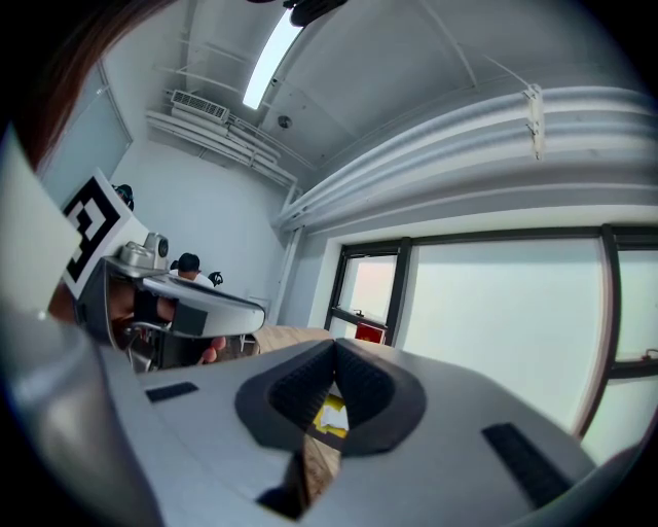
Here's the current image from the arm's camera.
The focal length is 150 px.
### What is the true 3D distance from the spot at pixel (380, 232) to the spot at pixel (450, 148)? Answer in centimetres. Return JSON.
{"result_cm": 90.1}

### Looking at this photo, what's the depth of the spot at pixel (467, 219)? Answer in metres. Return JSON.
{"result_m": 0.821}

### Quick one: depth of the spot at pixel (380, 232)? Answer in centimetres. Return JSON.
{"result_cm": 143.0}

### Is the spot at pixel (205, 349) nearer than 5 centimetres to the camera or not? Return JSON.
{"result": false}

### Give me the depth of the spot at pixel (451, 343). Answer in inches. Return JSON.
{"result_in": 35.3}

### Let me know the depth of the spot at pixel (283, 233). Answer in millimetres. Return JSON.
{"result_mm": 2779}

